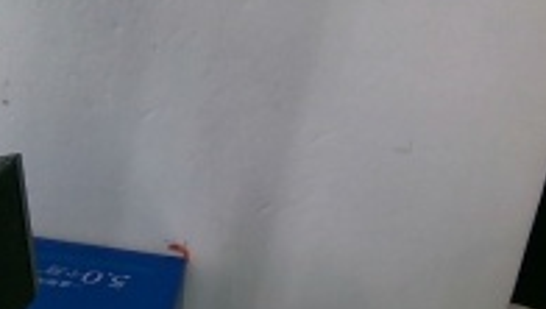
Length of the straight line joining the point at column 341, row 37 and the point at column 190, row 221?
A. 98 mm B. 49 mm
A.

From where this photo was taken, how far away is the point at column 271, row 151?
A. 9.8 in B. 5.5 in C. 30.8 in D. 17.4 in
A.

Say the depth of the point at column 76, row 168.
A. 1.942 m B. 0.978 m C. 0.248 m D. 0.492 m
C.

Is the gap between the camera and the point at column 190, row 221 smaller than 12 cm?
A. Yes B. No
B.

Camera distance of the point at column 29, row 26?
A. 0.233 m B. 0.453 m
A.

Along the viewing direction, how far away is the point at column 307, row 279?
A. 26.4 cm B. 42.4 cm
A.

